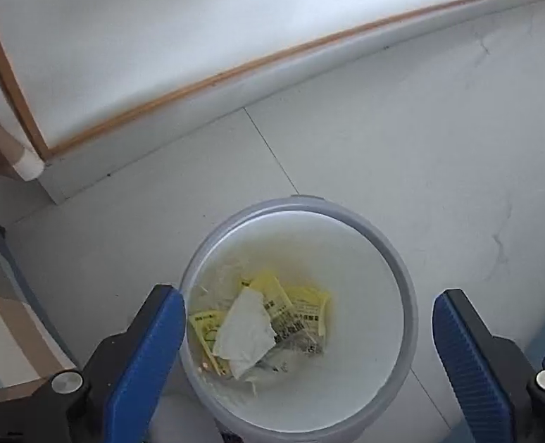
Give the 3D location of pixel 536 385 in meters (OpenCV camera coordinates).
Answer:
(0.050, 0.033, 0.069)

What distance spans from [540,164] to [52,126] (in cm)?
84.6

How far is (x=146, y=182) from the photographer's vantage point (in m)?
0.562

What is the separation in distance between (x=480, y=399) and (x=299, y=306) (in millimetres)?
415

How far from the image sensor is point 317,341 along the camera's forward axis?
486 mm

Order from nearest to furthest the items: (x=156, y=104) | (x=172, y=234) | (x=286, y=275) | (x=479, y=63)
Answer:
(x=156, y=104), (x=286, y=275), (x=172, y=234), (x=479, y=63)

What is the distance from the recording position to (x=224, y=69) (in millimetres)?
472

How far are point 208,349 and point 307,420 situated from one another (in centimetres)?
16.9

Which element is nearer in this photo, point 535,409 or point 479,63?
point 535,409

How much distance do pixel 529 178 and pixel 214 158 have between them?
59.6 cm

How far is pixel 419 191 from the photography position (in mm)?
663

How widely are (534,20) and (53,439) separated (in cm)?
122.7

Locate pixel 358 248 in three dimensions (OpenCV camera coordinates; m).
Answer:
(0.077, 0.025, 0.389)

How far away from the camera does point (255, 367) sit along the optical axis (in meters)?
0.490

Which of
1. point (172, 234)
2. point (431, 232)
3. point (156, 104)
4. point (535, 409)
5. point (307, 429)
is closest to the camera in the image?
point (535, 409)

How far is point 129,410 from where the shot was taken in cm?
7.9

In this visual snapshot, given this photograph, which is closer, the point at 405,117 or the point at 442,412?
the point at 442,412

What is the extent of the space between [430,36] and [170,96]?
1.865 feet

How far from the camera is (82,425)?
70 millimetres

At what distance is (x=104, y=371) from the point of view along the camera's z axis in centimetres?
8.2

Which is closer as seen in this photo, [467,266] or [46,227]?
[46,227]

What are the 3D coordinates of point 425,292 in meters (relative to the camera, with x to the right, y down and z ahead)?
(0.229, 0.110, 0.621)

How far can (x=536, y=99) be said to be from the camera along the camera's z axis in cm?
80.3
